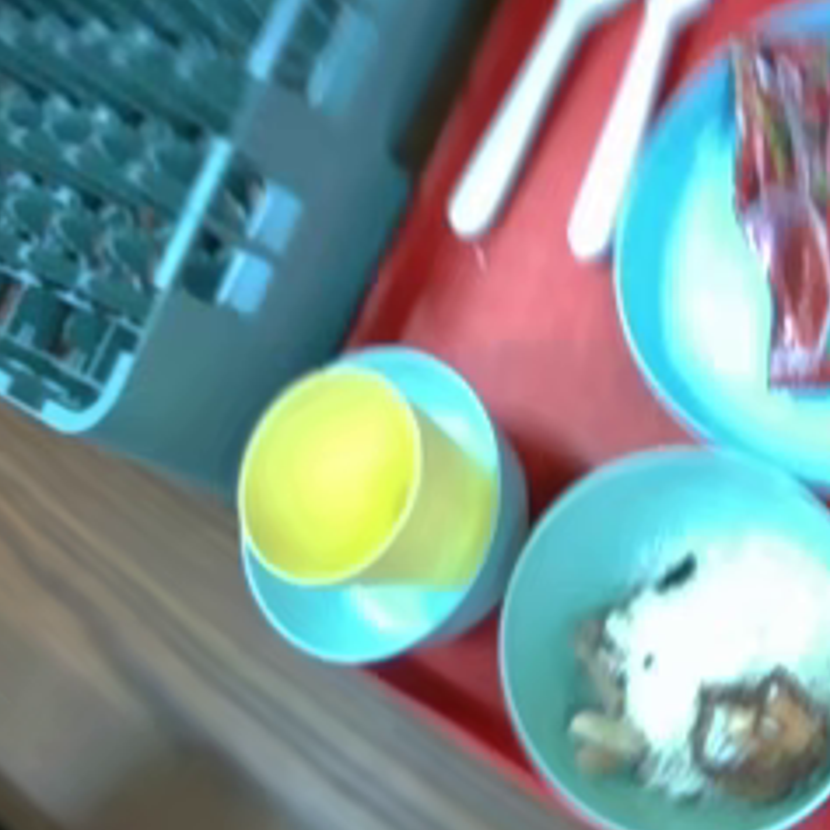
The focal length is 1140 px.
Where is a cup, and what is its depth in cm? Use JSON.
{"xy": [365, 495], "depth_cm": 40.6}
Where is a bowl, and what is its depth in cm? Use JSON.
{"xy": [670, 506], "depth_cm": 38.4}
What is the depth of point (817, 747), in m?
0.331
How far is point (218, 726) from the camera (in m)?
0.498
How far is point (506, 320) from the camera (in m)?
0.474
